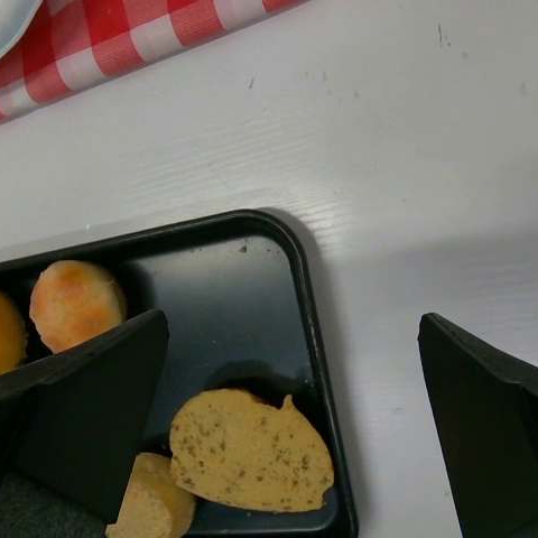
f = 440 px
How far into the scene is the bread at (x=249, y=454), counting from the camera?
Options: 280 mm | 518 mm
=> 280 mm
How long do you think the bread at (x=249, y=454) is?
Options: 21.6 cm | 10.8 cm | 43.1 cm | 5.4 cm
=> 10.8 cm
